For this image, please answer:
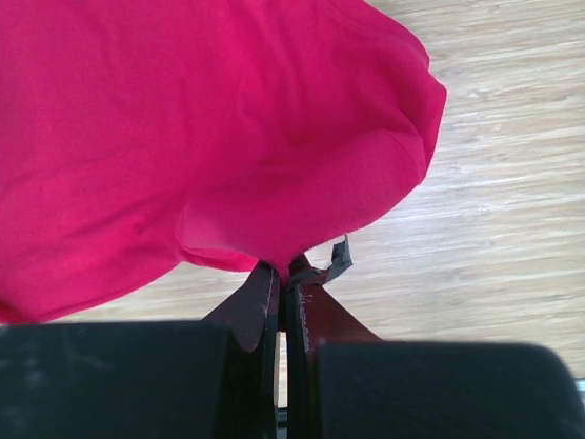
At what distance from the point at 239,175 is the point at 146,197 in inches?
3.12

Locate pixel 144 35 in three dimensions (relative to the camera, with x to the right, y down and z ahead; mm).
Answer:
(-108, -135, 296)

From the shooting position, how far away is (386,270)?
344 millimetres

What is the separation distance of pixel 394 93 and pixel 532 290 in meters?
0.207

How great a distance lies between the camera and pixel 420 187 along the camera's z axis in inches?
12.81

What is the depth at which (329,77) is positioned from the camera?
29.3 cm

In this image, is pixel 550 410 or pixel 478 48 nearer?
pixel 550 410

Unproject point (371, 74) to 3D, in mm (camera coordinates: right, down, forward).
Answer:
(56, -102, 286)

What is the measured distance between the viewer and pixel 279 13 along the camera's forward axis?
281 millimetres

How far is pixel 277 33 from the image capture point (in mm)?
286

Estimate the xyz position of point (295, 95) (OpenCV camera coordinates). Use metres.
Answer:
(0.002, -0.091, 0.300)

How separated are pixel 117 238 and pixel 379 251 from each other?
218 millimetres

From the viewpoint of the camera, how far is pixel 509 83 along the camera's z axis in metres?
0.302

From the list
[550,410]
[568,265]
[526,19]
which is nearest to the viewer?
[550,410]

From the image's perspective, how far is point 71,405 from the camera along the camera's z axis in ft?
0.101

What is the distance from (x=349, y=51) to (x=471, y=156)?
0.410 ft

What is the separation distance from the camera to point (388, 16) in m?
0.292

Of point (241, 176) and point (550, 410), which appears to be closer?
point (550, 410)

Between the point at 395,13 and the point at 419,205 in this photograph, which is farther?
the point at 419,205

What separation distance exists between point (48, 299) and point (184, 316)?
0.119m

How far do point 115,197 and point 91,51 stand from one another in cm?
11.2

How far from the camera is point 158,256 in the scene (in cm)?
34.4

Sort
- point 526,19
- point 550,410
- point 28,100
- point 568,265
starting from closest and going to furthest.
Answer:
1. point 550,410
2. point 526,19
3. point 28,100
4. point 568,265
